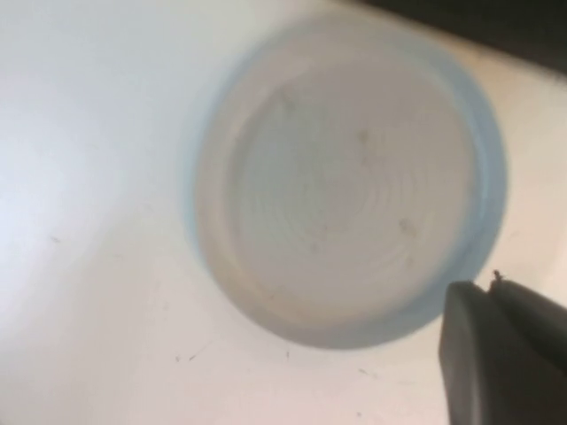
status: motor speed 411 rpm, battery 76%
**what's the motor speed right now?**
The motor speed is 411 rpm.

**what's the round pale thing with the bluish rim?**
a plate or shallow dish

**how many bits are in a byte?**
eight bits

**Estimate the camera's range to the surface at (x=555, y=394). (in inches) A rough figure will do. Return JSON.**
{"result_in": 3}

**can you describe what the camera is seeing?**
A round, pale dish with a bluish rim sits on a white surface that has a few small marks on it. A dark shape cuts across the top right corner, and a dark gripper finger pokes in at the bottom right. The picture is a bit blurry.

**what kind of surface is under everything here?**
a plain white surface with some marks

